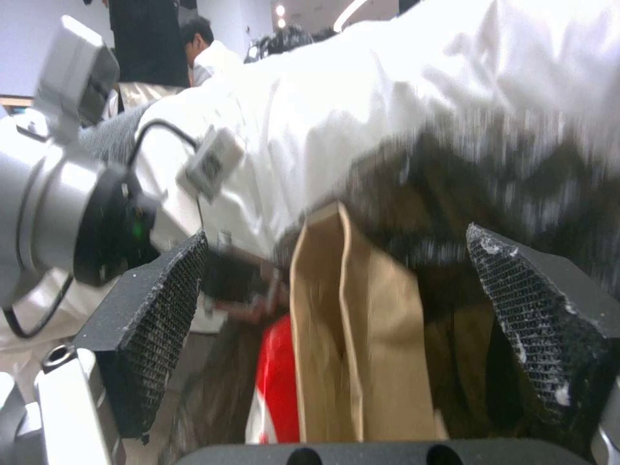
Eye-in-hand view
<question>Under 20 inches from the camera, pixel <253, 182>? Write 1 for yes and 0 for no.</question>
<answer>1</answer>
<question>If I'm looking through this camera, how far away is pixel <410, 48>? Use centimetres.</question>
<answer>31.0 centimetres.</answer>
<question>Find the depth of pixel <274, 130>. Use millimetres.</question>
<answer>346 millimetres.</answer>
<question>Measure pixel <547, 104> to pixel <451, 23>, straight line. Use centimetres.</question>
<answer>10.2 centimetres.</answer>
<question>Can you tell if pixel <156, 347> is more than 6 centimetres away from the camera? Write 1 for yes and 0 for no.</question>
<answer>1</answer>
